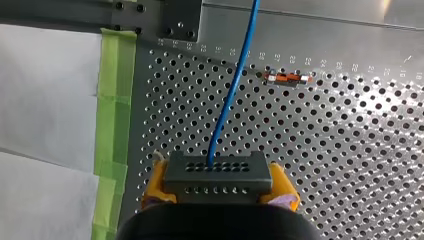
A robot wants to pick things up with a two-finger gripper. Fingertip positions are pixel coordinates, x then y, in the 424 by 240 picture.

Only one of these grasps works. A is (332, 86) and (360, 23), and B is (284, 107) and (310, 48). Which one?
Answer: B

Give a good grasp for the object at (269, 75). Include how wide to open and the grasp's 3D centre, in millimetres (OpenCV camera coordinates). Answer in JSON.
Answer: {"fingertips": [[282, 93], [285, 58]], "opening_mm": 31, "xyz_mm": [63, -47, 270]}

